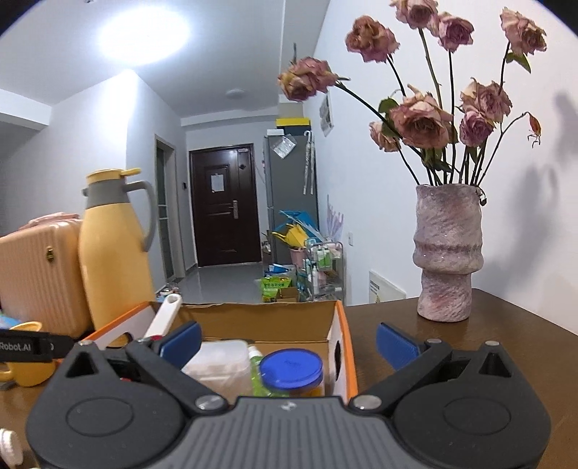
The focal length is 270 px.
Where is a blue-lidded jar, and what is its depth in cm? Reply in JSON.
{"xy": [290, 366], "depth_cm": 26.5}
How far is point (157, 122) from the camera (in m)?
3.04
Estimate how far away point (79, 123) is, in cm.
211.4
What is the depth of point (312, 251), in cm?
202.0
